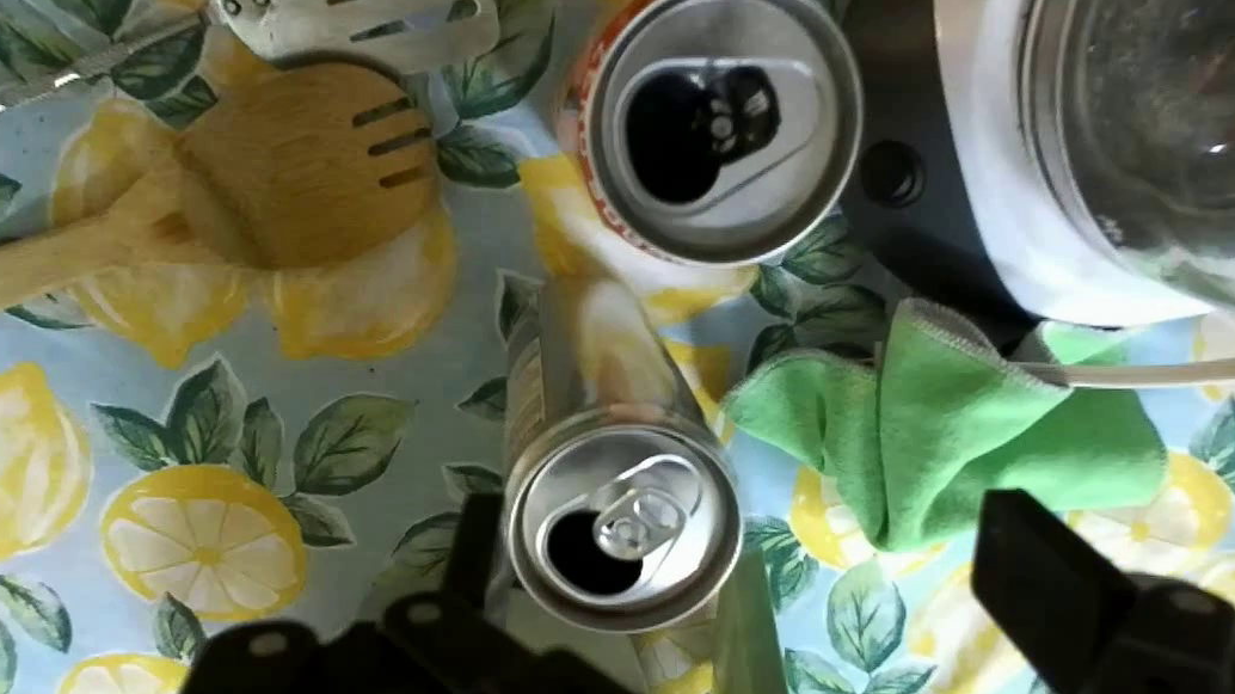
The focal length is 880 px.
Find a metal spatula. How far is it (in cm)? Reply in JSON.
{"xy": [375, 19], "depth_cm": 28.2}
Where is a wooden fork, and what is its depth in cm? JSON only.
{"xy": [289, 169], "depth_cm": 30.6}
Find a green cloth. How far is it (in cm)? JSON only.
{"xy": [947, 431], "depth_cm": 30.0}
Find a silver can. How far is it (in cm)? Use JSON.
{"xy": [625, 528], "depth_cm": 19.6}
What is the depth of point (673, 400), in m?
0.209
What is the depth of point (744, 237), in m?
0.175
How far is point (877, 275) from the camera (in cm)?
33.3
